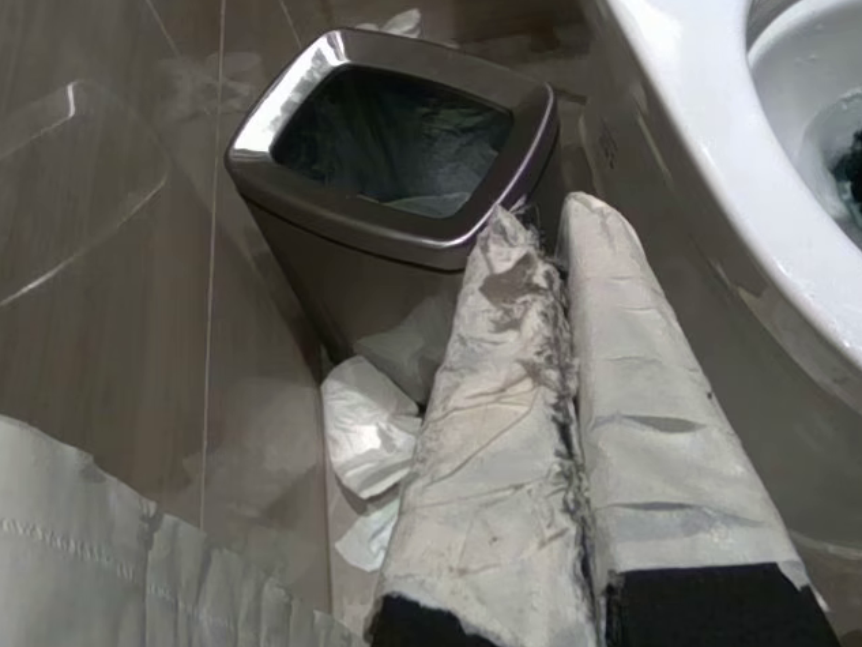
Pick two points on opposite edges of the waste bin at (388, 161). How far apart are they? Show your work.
Actual size ≈ 24.0 cm
Opposite edges: (305, 310), (451, 49)
Size in the image = √((451 − 305)² + (310 − 49)²) = 299 px
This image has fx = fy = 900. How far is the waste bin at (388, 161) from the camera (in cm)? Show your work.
Distance = focal length × actual size / size in the image = 900 × 24.0 / 299 = 72.2 cm
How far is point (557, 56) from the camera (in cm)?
111.8
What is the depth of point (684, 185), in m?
0.480
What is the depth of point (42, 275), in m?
0.374
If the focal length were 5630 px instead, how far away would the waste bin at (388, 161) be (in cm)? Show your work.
Distance = focal length × actual size / size in the image = 5630 × 24.0 / 299 = 451.9 cm
